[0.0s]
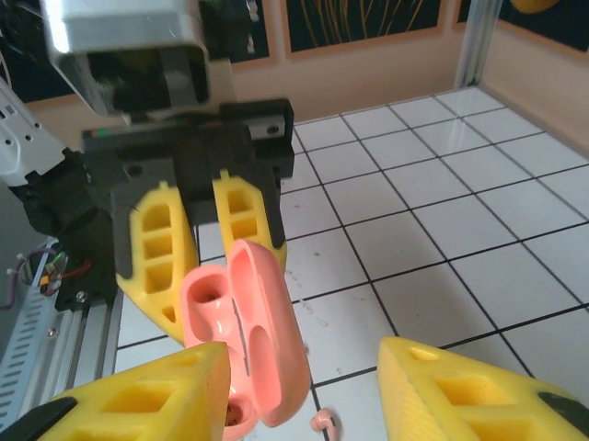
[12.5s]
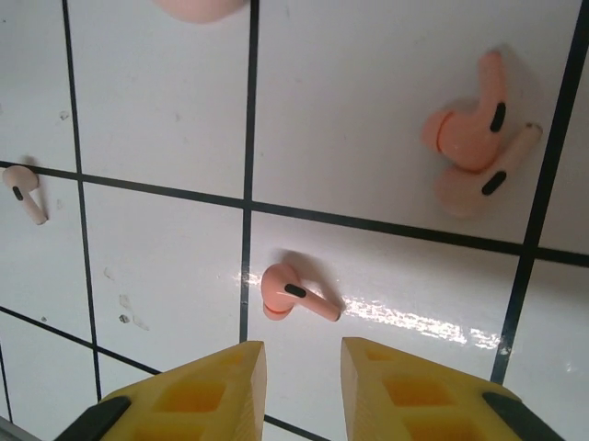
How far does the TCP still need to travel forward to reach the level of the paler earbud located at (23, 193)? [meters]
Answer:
0.108 meters
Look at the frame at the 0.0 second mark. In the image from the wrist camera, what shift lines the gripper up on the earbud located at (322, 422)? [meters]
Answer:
Right: 0.022 meters, down: 0.226 meters
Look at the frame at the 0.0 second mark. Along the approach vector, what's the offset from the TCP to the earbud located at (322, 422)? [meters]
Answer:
0.138 meters
